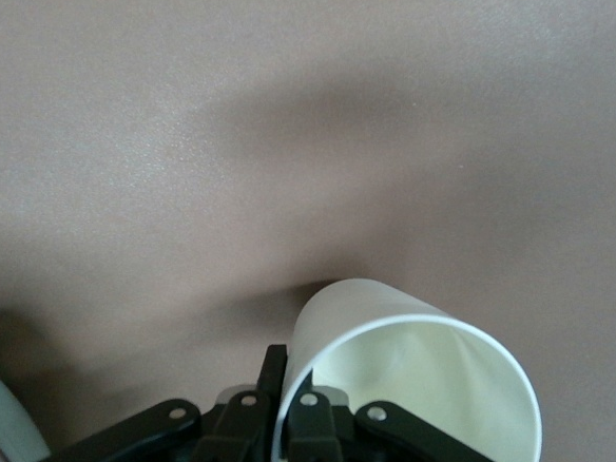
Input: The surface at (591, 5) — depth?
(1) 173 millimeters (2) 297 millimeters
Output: (1)
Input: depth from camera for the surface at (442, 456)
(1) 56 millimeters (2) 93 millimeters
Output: (2)
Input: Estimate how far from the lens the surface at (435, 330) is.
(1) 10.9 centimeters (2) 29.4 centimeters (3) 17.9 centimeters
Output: (3)
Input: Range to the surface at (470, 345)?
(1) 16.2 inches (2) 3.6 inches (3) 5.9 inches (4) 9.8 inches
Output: (3)
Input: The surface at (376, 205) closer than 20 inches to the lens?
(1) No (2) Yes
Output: (2)
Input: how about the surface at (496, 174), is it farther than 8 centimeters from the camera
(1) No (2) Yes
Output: (2)
